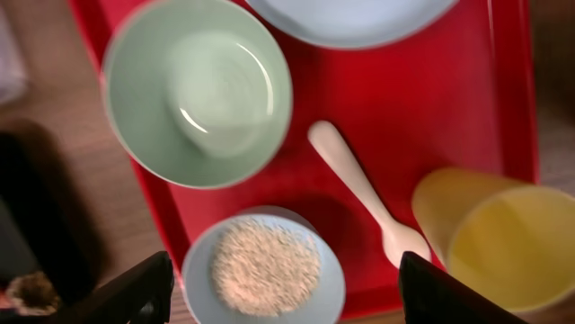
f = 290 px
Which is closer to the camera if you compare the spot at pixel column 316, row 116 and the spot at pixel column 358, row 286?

spot at pixel column 316, row 116

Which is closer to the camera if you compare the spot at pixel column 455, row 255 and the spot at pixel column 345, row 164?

spot at pixel column 455, row 255

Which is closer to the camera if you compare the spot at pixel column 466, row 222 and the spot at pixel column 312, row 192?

spot at pixel column 466, row 222

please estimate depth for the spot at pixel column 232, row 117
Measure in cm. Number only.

22.9

